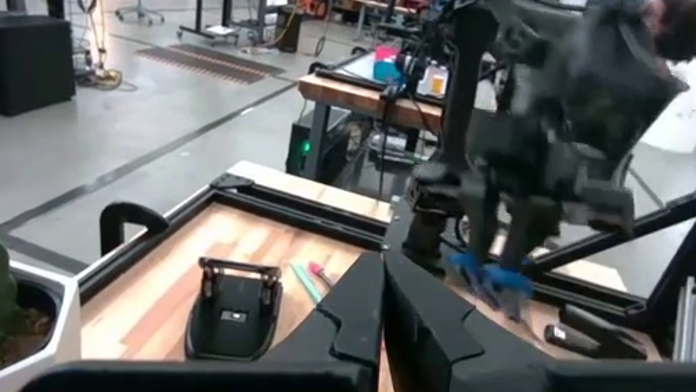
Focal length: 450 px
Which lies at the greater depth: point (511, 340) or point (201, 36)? point (201, 36)
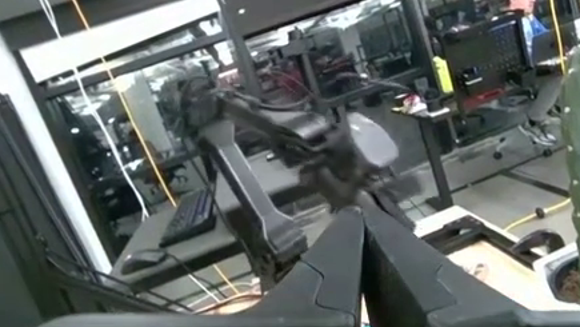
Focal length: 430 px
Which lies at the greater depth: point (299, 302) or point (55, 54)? point (55, 54)
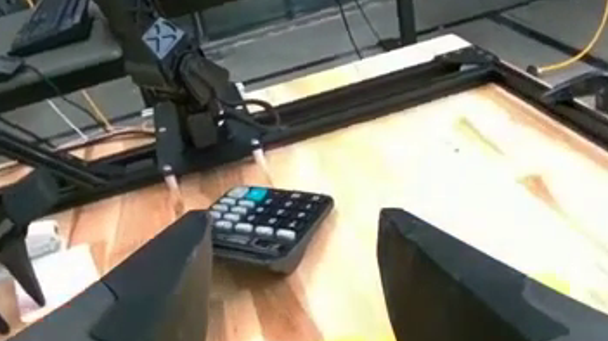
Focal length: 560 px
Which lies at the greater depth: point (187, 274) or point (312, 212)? point (312, 212)
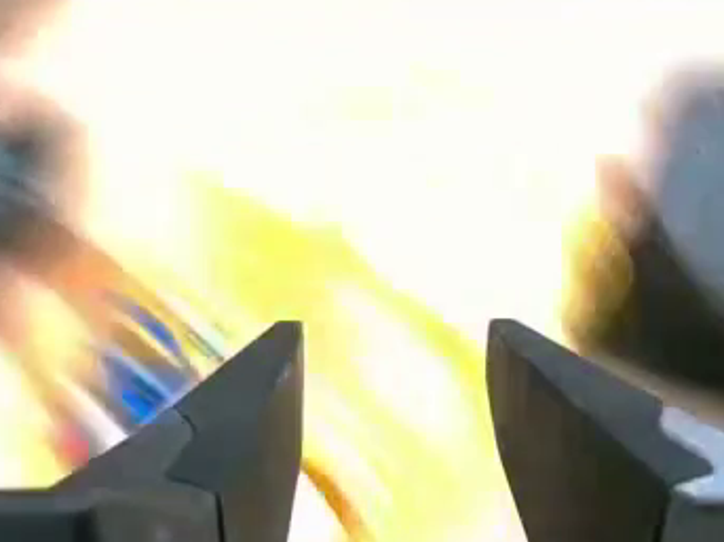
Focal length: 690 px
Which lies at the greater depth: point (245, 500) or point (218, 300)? point (218, 300)
